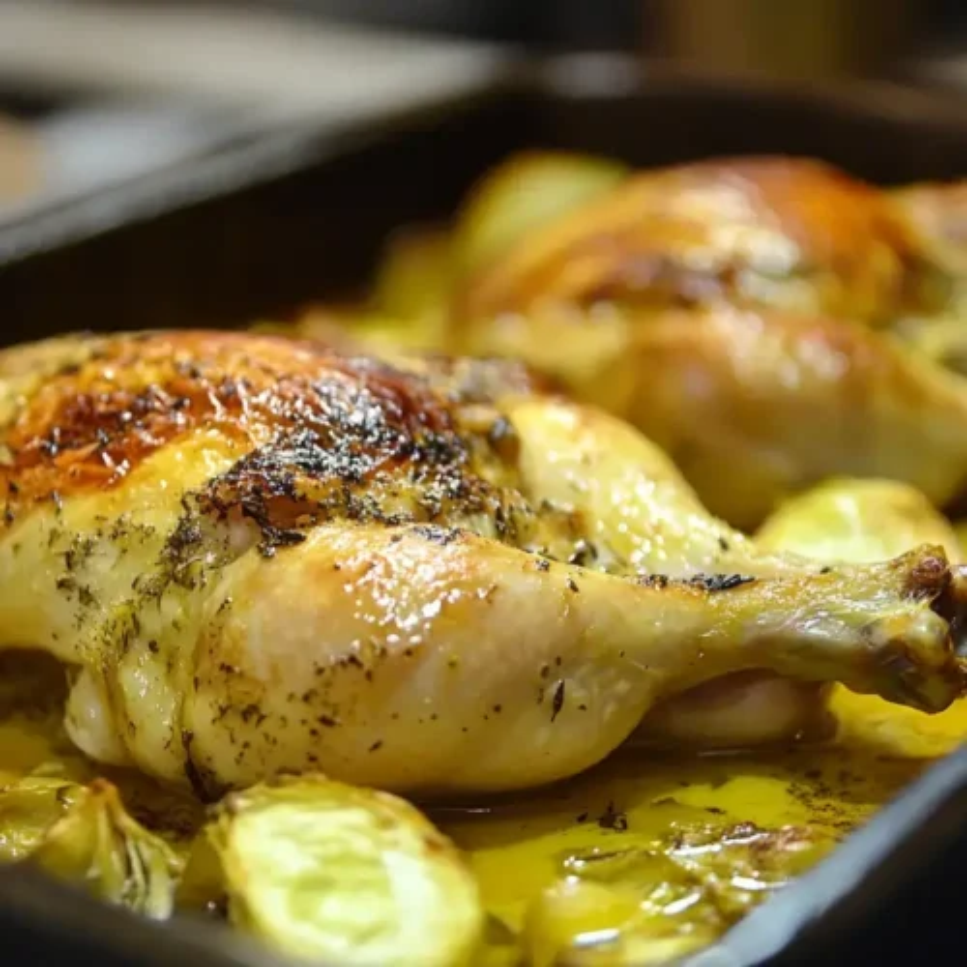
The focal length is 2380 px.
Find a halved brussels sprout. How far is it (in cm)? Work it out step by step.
Pixel: (857, 523)
Edges: (762, 525), (948, 521)
Apparent span = √((948 - 762)² + (525 - 521)²) = 186 px
Actual span ≈ 3.4 cm
Depth = focal length × actual span / apparent span = 2380 × 3.4 / 186 = 43.5 cm
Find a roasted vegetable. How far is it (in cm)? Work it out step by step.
Pixel: (527, 200)
Edges: (455, 240), (610, 159)
Apparent span = √((610 - 455)² + (240 - 159)²) = 175 px
Actual span ≈ 4.5 cm
Depth = focal length × actual span / apparent span = 2380 × 4.5 / 175 = 61.2 cm
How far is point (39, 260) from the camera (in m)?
0.534
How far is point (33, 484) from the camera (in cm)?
39.7
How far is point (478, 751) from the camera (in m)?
0.372
